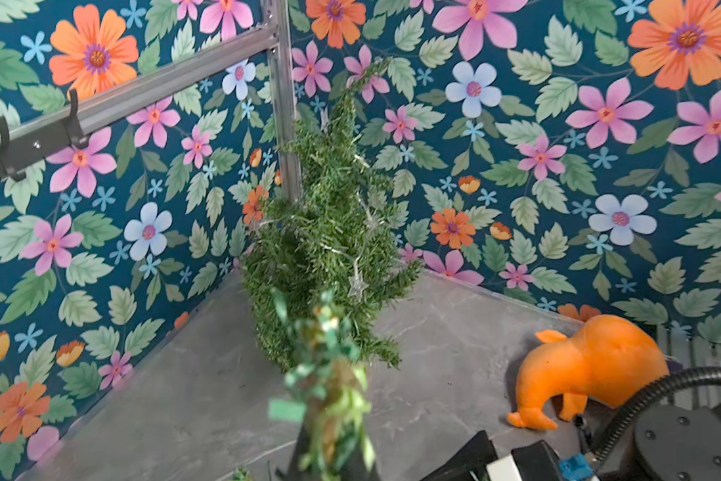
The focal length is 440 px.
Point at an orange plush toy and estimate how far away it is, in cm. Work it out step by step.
Pixel: (608, 361)
Edges: (516, 391), (654, 342)
Apparent size = sqrt((654 - 516)^2 + (391 - 342)^2) = 146 px
Real size ≈ 19.9 cm
Distance from the camera = focal length * real size / apparent size = 440 * 19.9 / 146 = 60.0 cm
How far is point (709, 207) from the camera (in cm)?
63.0
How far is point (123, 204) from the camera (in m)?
0.65
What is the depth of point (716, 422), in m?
0.33
